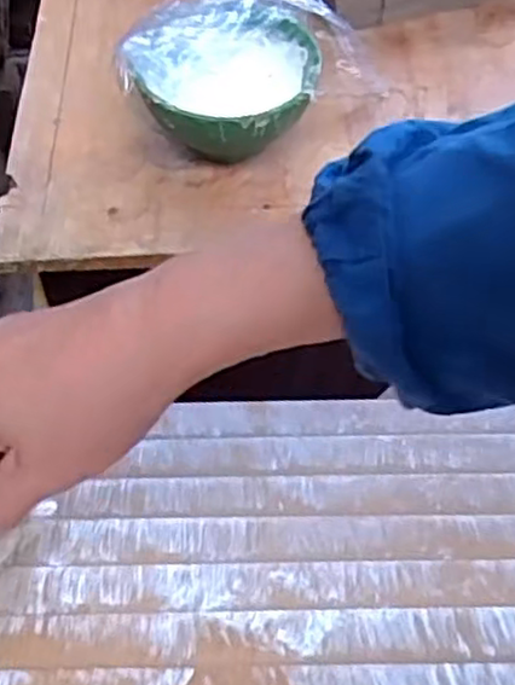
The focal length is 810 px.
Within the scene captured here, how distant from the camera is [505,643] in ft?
1.364

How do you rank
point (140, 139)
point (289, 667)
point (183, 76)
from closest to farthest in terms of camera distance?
point (289, 667) < point (183, 76) < point (140, 139)

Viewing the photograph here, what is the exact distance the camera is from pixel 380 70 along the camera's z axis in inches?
25.85

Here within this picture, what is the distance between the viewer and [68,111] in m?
0.635

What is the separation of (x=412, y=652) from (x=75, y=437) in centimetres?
21.9

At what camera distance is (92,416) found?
0.969ft

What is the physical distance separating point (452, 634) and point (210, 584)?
0.125 meters

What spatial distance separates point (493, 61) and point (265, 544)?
461 millimetres

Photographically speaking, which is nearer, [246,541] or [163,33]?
[246,541]

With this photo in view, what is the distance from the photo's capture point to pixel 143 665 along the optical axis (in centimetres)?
41.2

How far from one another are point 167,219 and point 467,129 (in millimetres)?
310

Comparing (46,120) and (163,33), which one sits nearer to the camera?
(163,33)

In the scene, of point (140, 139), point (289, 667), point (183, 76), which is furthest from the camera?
point (140, 139)

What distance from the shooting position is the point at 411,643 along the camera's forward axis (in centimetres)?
41.7

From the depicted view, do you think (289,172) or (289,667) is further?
(289,172)

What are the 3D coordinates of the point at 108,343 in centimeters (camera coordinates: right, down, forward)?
(-5.2, -0.1, 28.7)

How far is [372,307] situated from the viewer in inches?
10.47

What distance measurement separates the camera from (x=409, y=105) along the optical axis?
0.644 metres

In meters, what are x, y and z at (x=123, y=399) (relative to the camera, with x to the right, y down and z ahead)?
(-0.047, 0.019, 0.294)

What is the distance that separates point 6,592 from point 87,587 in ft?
0.132

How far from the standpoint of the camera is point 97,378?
0.290 meters

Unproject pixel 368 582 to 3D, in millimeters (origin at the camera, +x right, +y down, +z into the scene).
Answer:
(58, 124, 435)
